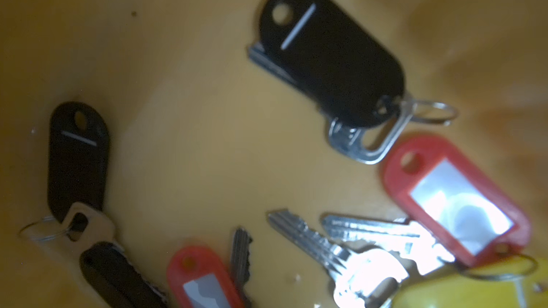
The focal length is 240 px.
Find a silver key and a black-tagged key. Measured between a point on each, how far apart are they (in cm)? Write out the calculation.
Silver key: pixel (368, 270), depth ~ 8.8 cm
Black-tagged key: pixel (339, 65), depth ~ 7.3 cm
Gap across the image ~ 6.5 cm
Depth gap = 8.8 - 7.3 = 1.5 cm
Straight-line distance = sqrt(gap across the image**2 + depth gap**2) = sqrt(6.5**2 + 1.5**2) = 6.7 cm
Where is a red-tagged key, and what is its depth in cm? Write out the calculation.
Location: (436, 184)
Edge pixels: (395, 146), (499, 244)
Apparent size = sqrt((499 - 395)**2 + (244 - 146)**2) = 143 px
Actual size ~ 4.3 cm
Depth = focal length * actual size / apparent size = 240 * 4.3 / 143 = 7.2 cm
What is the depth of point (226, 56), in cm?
8.0
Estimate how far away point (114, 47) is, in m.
0.085
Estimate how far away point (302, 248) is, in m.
0.090
